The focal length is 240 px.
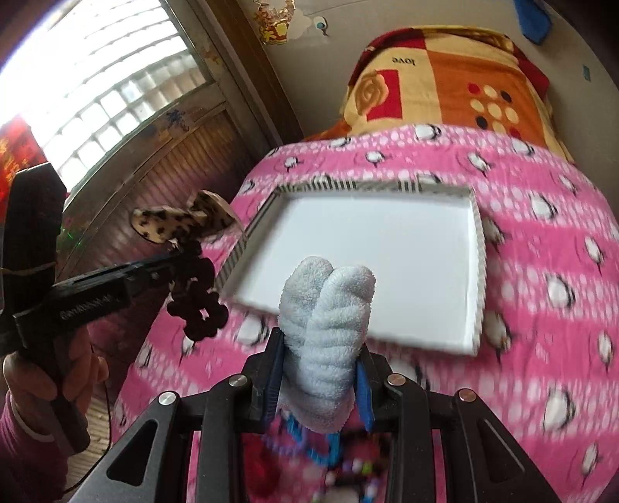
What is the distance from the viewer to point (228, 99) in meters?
0.530

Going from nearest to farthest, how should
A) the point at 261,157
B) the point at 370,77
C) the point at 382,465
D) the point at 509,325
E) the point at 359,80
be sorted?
the point at 382,465, the point at 509,325, the point at 370,77, the point at 359,80, the point at 261,157

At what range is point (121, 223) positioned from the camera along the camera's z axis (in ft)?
1.268

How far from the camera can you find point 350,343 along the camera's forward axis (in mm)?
96

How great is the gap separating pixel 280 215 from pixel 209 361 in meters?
0.264

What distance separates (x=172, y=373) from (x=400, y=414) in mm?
350

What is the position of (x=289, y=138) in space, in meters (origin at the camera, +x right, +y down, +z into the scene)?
(-0.079, -0.486, 0.749)

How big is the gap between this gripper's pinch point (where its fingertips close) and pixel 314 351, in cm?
2.8

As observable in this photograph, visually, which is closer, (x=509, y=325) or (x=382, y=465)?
(x=382, y=465)

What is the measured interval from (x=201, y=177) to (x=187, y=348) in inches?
17.91

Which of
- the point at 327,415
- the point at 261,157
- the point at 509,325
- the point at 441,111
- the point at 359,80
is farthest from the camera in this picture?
the point at 261,157

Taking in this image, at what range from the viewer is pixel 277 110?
661mm

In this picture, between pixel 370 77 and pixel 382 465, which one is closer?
pixel 382 465

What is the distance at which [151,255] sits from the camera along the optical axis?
470mm

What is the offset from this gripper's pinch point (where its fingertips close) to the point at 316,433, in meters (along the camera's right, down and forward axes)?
(0.004, 0.119, 0.067)

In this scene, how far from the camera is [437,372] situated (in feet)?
0.633

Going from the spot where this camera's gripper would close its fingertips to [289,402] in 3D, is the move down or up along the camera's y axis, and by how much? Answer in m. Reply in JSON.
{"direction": "down", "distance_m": 0.028}

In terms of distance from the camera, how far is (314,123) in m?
0.731

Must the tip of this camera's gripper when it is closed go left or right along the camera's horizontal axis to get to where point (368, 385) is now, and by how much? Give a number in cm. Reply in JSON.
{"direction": "right", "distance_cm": 1.9}

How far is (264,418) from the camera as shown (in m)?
0.064

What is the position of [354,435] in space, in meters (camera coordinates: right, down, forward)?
(0.038, 0.145, 0.179)

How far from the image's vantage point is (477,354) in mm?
185

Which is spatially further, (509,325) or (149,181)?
(149,181)

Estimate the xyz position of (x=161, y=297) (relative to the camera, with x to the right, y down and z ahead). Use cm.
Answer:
(-37.7, 5.8, 51.3)

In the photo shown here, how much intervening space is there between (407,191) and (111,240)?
0.569 m

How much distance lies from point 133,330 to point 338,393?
0.560m

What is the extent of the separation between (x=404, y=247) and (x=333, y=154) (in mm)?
279
